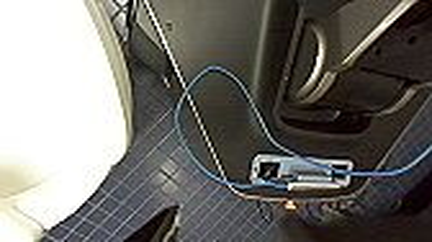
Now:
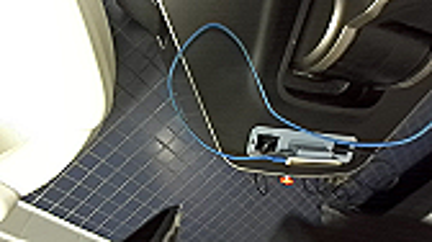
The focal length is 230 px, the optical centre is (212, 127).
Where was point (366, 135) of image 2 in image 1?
[361, 158]
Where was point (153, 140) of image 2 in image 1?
[157, 171]
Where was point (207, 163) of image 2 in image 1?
[211, 192]
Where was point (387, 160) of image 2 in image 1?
[389, 183]
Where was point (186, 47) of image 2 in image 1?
[191, 86]
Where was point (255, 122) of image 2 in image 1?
[257, 150]
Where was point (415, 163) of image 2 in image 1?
[417, 184]
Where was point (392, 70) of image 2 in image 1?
[375, 100]
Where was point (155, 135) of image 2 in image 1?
[160, 166]
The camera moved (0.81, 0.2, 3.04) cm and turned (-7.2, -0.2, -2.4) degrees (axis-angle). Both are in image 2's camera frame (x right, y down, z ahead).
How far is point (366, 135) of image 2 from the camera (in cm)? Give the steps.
In image 1: (361, 158)
Lens distortion: small
With the camera's turn undone = (361, 158) rotated by (7.2, 0.2, 2.4) degrees = (360, 135)
Parallax in x = 360 − 366 = -6 px, too small to triangulate
Estimated depth ≈ 43.8 cm
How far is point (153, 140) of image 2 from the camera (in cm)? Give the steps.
In image 1: (157, 171)
Lens distortion: small
With the camera's turn undone = (157, 171) rotated by (7.2, 0.2, 2.4) degrees = (158, 139)
Parallax in x = 158 − 153 = 5 px, too small to triangulate
Estimated depth ≈ 70.3 cm
